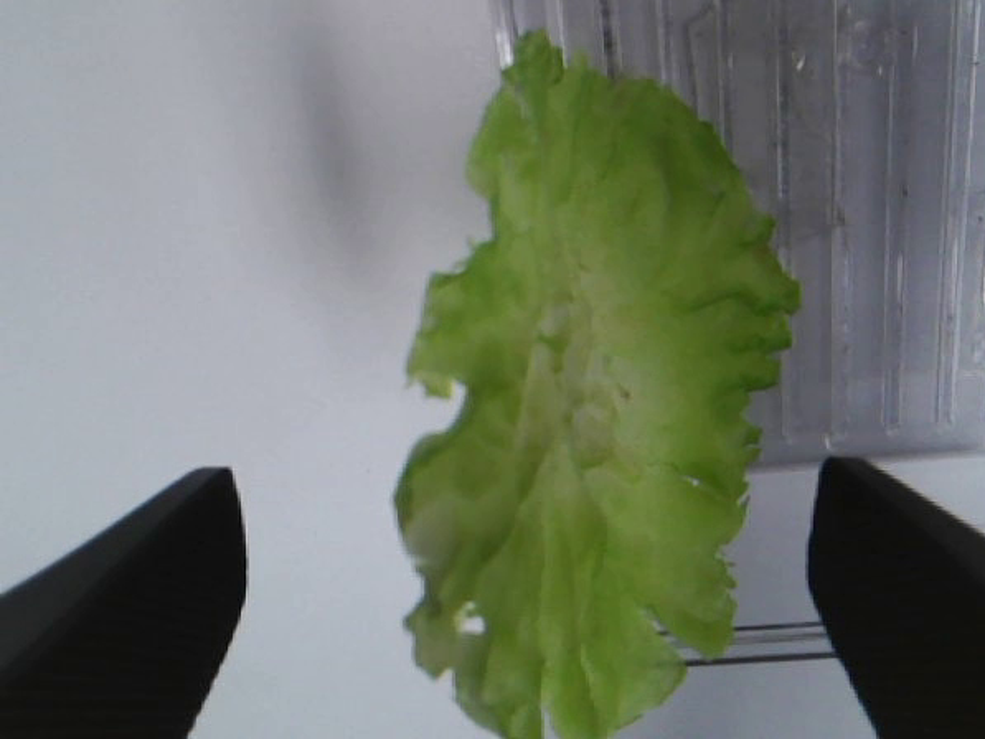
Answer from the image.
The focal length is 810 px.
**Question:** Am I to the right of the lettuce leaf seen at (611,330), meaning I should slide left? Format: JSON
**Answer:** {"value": false}

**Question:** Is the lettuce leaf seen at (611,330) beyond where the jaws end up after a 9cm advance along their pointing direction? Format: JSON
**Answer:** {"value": false}

